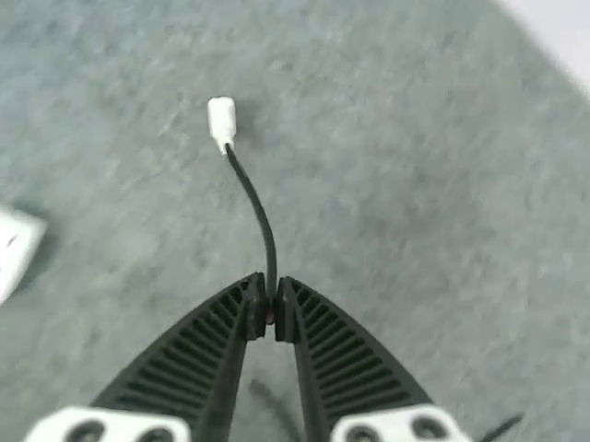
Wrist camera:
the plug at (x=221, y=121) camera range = 9.6in
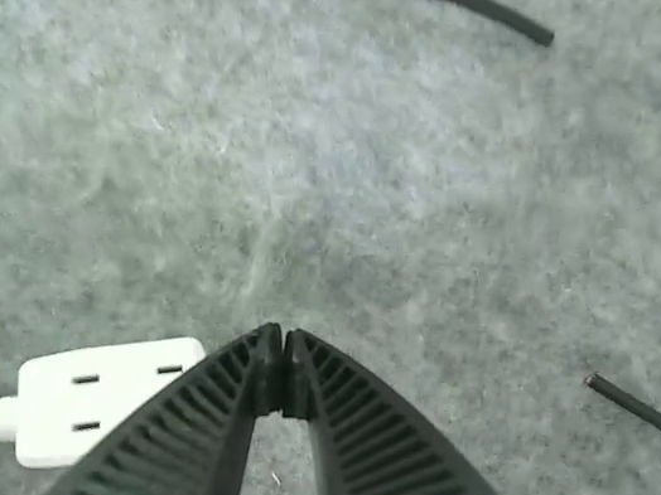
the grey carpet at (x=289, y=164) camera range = 7.2in
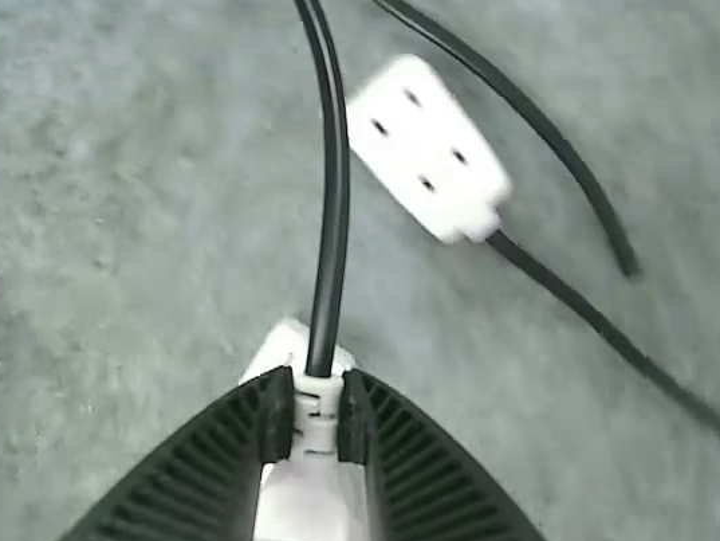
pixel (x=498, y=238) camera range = 7.8in
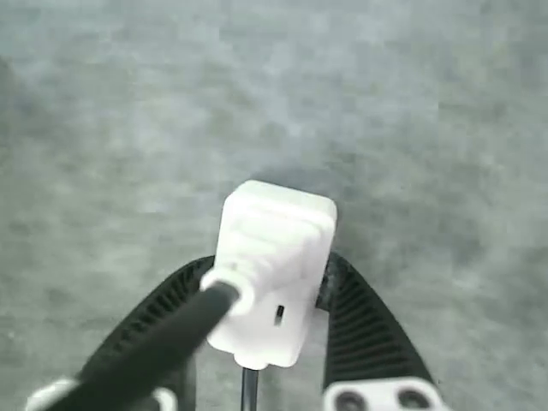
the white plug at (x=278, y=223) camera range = 3.8in
